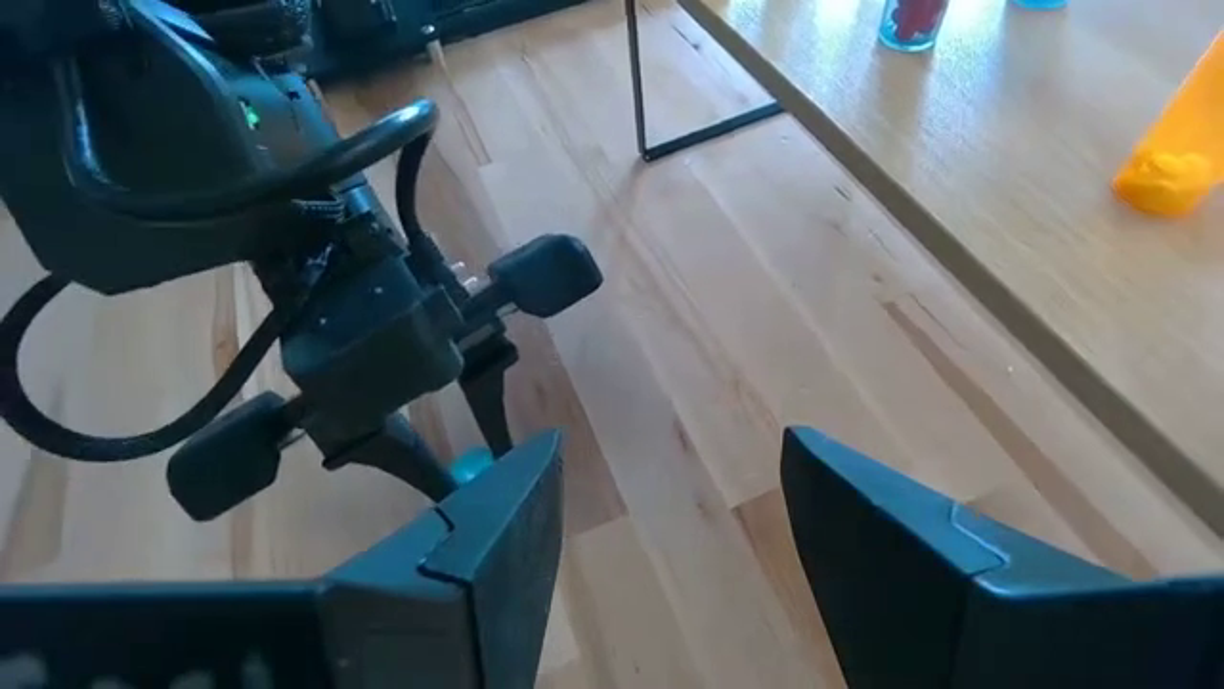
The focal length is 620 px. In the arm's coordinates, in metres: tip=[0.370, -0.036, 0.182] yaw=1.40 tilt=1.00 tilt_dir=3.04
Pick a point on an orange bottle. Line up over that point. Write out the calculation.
Orange bottle: pixel (1171, 173)
Going straight down, the gripper lands at: (695, 653)
Gap right in the picture ≈ 0.146 m
Gap up in the picture ≈ 0.096 m
Picture right, in the arm's axes = (cos(yaw), sin(yaw)) = (cos(1.40), sin(1.40)) = (0.170, 0.985)
Picture up, in the arm's axes = (-sin(yaw), cos(yaw)) = (-0.985, 0.170)
Move = gap right · picture right + gap up · picture up = 0.146 · (0.170, 0.985) + 0.096 · (-0.985, 0.170) = (-0.070, 0.160) m
Target = tip + move = (0.370, -0.036) + (-0.070, 0.160) = (0.300, 0.124) m
Length of the move = √((-0.070)² + 0.160²) = 0.175 m
Lined up before moving (within 0.02 m)? 0.175 ≥ 0.02, so no
